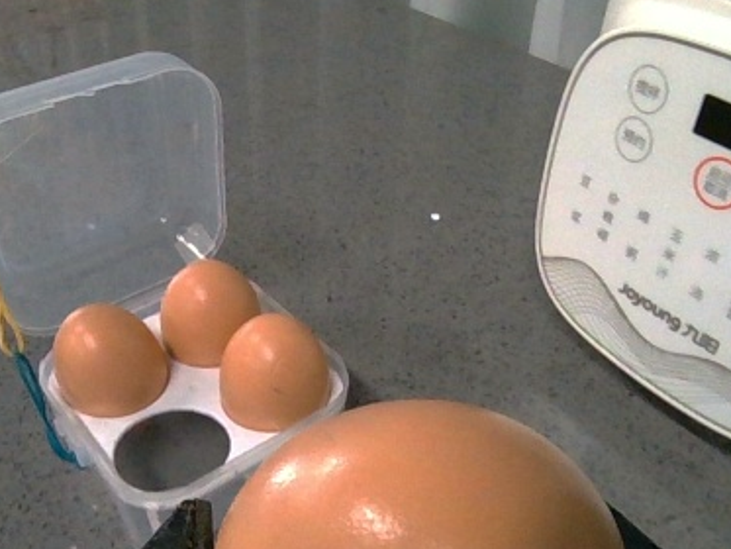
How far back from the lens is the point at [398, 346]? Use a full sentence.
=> From the viewpoint of this photo, the point at [398, 346] is 370 mm away.
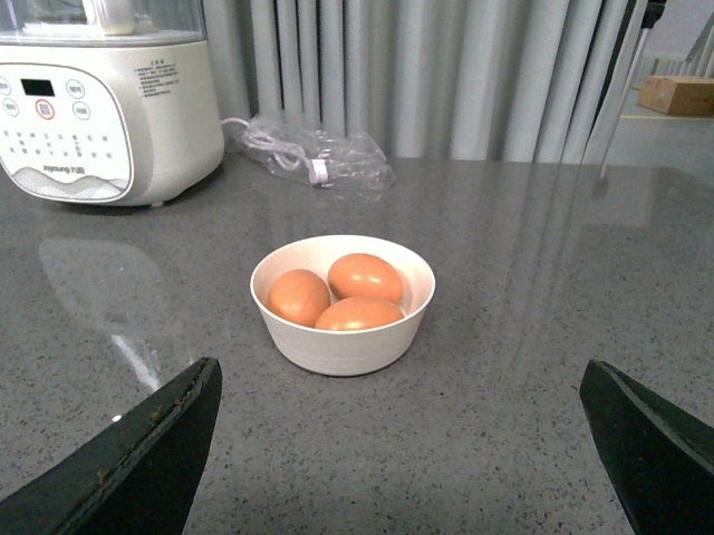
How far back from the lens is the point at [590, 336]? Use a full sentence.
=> From the viewpoint of this photo, the point at [590, 336] is 312 mm away.
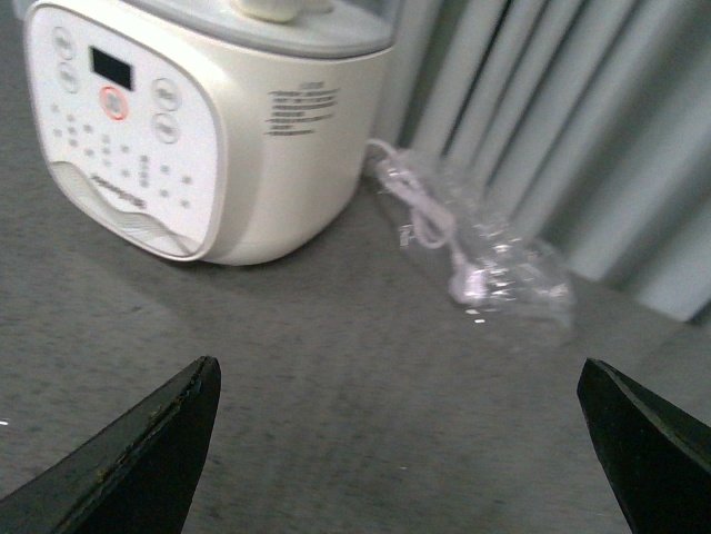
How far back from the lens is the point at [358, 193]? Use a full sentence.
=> From the viewpoint of this photo, the point at [358, 193] is 490 mm away.
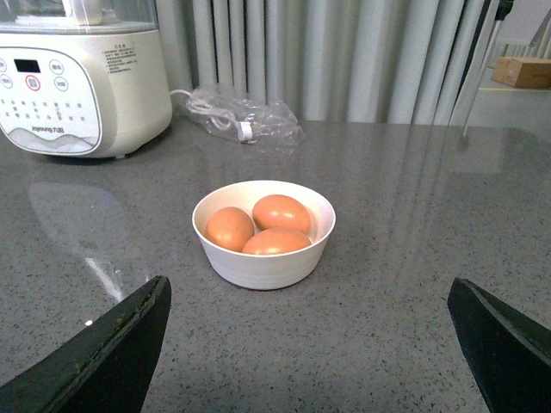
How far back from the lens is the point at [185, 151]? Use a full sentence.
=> From the viewpoint of this photo, the point at [185, 151] is 534 mm away.
